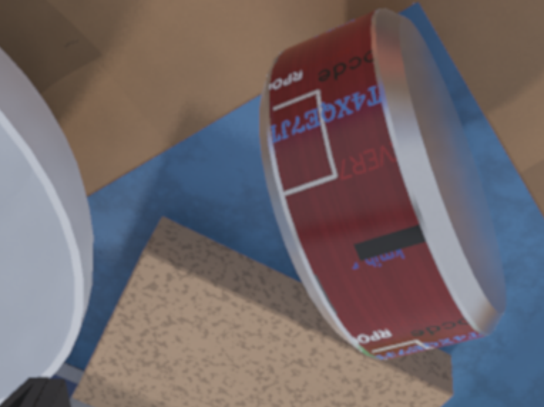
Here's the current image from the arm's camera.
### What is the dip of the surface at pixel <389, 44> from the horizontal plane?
About 81°.

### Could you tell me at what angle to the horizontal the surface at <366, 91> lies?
About 58°.

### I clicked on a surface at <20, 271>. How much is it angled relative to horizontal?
About 49°.

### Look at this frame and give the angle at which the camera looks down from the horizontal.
About 54°.

